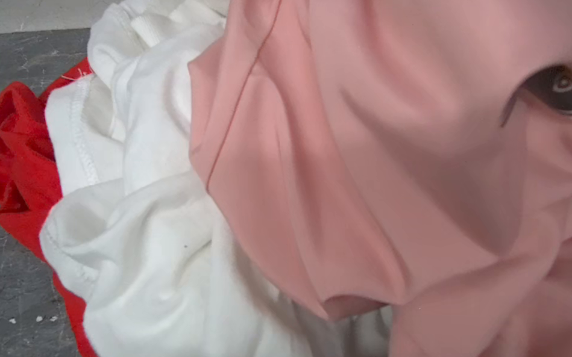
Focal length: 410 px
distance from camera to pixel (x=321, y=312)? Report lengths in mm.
119

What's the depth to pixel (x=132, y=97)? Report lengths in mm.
150

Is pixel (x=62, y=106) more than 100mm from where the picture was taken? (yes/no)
yes

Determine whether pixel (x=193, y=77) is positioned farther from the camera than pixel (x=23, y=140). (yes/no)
no

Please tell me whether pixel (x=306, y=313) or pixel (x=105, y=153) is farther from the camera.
pixel (x=105, y=153)

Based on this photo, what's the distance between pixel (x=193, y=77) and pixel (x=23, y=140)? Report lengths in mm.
104

